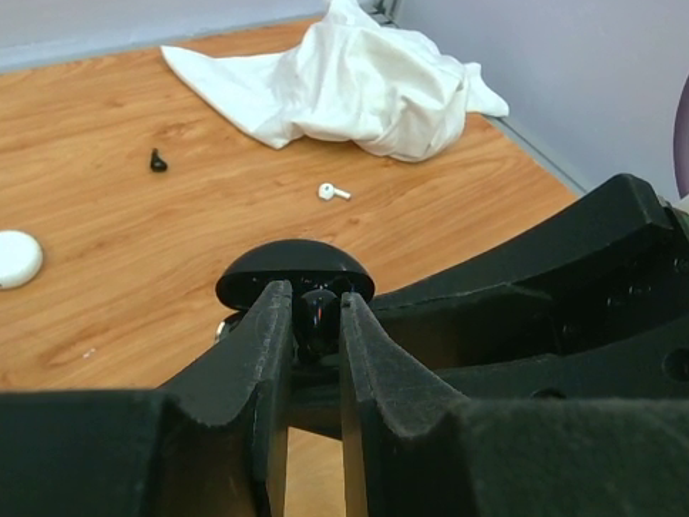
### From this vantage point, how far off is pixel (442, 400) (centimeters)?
About 7.9 centimeters from the camera.

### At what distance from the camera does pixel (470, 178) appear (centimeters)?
Maybe 61.5 centimeters.

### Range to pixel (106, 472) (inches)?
Approximately 1.2 inches.

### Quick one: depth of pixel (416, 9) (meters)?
Estimated at 0.837 meters.

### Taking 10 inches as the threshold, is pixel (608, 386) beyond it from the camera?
no

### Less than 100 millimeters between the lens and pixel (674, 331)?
no

